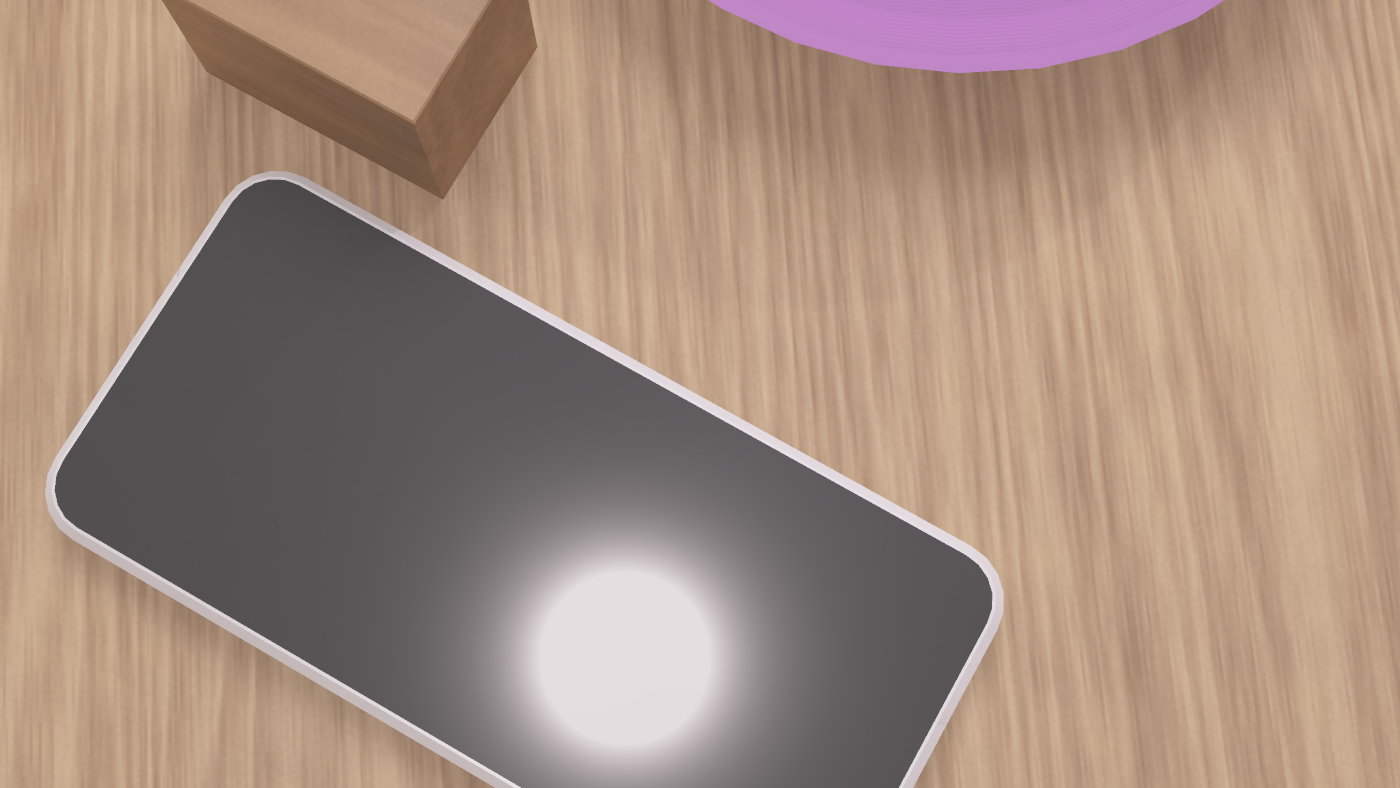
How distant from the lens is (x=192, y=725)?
31.6 cm

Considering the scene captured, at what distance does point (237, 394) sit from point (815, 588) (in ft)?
0.319

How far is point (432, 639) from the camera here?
311 millimetres

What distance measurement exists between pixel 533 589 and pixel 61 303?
94 millimetres

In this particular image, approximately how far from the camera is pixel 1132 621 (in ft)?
1.050

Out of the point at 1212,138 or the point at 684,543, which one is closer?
the point at 684,543

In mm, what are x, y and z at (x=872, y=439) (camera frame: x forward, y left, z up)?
(327, -28, -7)

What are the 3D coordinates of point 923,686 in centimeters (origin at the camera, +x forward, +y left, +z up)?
(30.9, -3.5, -4.5)

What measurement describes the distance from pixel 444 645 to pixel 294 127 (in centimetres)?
9.4

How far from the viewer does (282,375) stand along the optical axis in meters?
0.321

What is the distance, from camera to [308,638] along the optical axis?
31.1cm

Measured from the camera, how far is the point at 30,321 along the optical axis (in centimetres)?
33.1

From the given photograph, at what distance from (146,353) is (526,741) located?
0.288ft

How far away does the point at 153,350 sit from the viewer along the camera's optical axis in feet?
1.056

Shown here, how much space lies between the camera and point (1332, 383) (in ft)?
1.079

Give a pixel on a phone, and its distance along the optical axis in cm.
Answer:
(509, 524), 31.5 cm

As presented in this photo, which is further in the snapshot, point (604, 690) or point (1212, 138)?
point (1212, 138)
